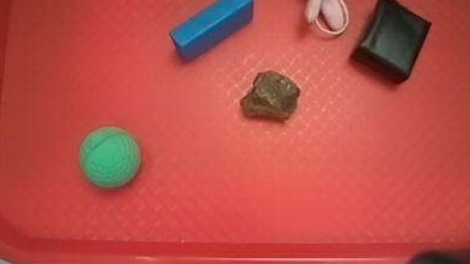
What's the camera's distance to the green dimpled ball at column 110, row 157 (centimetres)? around 25.0 centimetres
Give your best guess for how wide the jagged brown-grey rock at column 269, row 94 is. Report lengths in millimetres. around 33 millimetres
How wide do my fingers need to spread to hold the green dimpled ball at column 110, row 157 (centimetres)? around 3.8 centimetres
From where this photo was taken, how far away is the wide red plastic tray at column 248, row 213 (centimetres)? around 28.0 centimetres
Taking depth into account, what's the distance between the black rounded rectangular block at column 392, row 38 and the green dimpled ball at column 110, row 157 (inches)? around 8.1 inches
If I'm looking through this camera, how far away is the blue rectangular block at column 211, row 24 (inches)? around 10.4 inches
